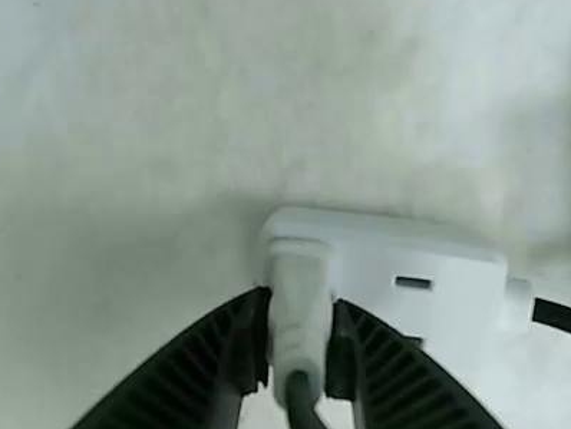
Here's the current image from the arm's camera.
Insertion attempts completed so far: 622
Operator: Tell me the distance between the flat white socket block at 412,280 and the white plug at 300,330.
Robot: 3.2 cm
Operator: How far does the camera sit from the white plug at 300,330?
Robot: 12.1 cm
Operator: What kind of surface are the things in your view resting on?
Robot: They are on a pale, off-white surface with faint mottling and soft shadows.
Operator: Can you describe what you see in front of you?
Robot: My two black ribbed fingers are gripping a white plug with a dark cord, positioned at one end of a white socket block. The block has dark slots in its top and a black cord leaving its right side. The area around it is pale and mostly empty.
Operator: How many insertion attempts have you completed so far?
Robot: 622 attempts
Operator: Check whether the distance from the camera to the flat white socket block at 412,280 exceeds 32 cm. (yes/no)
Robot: no
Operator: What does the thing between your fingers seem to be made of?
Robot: It seems to be made of plastic.
